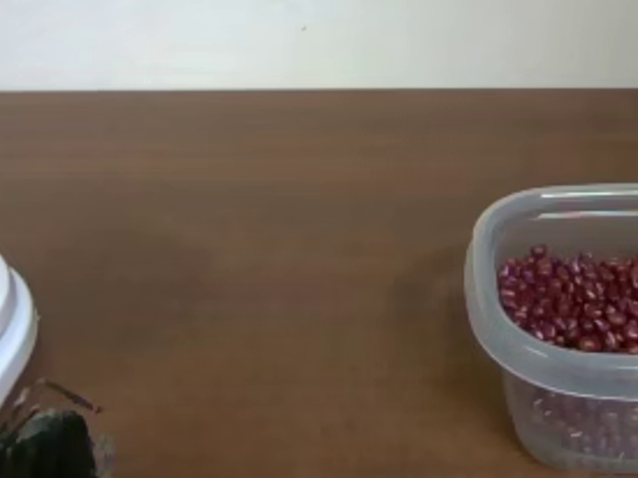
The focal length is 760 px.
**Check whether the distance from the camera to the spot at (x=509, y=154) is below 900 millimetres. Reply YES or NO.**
YES.

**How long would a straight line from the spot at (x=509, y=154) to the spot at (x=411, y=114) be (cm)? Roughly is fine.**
The distance is about 10 centimetres.

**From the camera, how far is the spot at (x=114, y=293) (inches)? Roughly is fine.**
16 inches, roughly.

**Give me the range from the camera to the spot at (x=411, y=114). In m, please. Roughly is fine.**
It's about 0.57 metres away.

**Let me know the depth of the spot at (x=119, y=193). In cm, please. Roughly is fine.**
It's roughly 51 centimetres from the lens.

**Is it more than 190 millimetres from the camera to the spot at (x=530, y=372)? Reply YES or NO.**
YES.

